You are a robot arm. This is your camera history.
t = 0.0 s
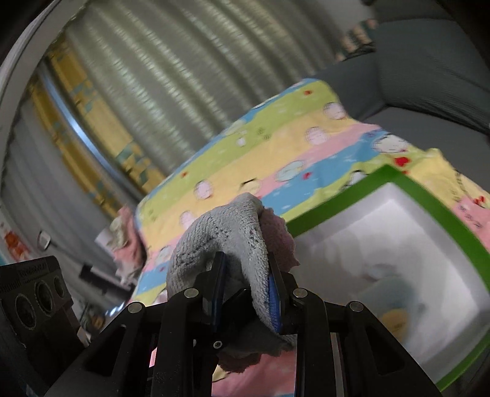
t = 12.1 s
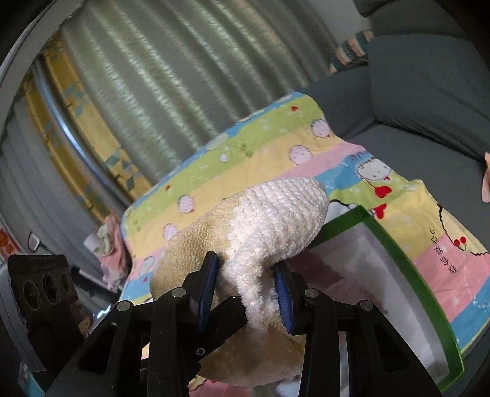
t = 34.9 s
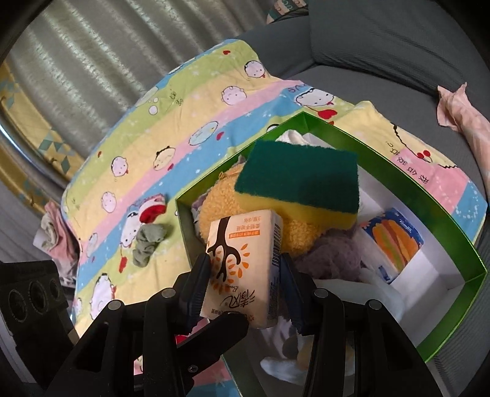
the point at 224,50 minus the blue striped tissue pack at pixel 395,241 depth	35.1 cm
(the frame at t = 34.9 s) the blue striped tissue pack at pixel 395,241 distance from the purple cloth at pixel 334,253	5.7 cm
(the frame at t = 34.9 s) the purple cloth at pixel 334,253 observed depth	12.2 cm
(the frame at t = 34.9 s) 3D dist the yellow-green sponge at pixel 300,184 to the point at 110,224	62.3 cm
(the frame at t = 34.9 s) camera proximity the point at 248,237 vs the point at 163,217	the point at 248,237
